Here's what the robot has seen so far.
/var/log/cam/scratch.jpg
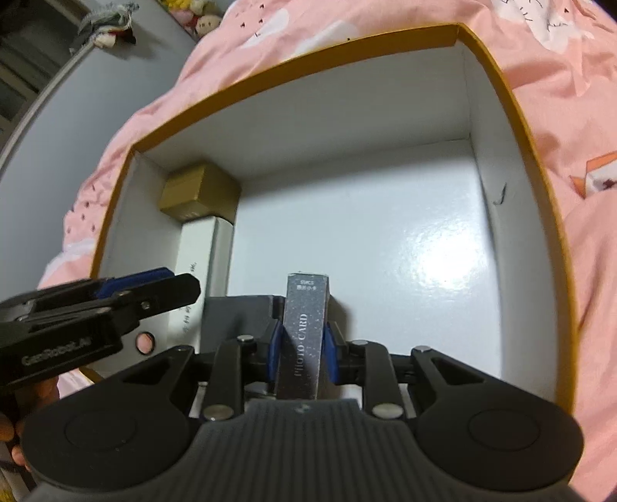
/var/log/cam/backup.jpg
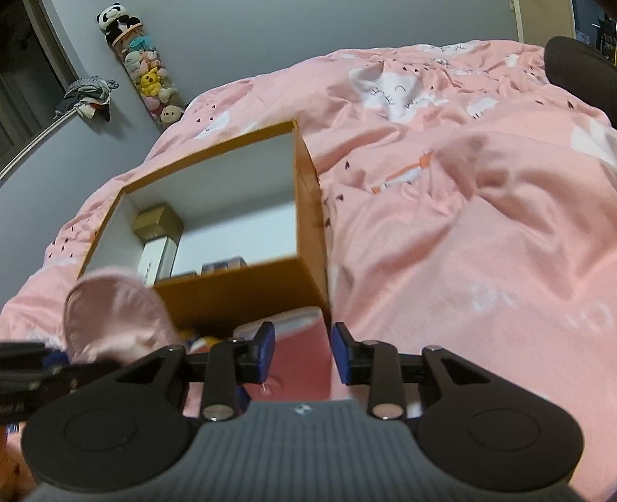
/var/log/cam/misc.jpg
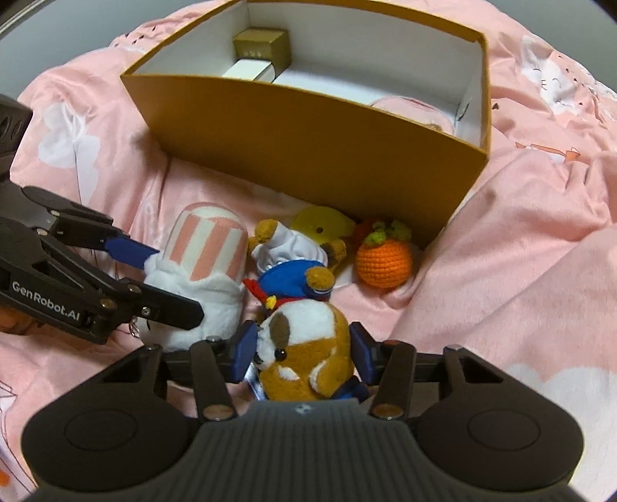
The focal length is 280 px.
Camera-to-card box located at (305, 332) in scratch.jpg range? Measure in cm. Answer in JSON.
{"estimate_cm": 14}
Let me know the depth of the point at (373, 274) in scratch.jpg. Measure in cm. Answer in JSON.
{"estimate_cm": 21}
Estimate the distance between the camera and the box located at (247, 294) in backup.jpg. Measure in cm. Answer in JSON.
{"estimate_cm": 23}
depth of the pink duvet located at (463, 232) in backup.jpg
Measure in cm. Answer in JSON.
{"estimate_cm": 17}
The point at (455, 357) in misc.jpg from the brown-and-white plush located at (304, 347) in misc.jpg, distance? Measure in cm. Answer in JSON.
{"estimate_cm": 7}
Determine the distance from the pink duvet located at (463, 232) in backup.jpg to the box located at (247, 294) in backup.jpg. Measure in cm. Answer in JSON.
{"estimate_cm": 17}
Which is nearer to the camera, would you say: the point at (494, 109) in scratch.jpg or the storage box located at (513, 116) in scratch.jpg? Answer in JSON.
{"estimate": "storage box located at (513, 116) in scratch.jpg"}
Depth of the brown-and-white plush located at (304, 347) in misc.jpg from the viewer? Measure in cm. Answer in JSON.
{"estimate_cm": 13}
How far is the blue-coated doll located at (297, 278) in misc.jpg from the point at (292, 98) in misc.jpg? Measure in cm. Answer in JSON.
{"estimate_cm": 11}
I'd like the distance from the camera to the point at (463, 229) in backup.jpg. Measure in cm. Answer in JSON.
{"estimate_cm": 17}
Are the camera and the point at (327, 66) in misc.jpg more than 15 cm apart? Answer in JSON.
{"estimate": true}
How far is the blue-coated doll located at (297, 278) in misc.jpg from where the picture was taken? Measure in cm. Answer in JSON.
{"estimate_cm": 17}
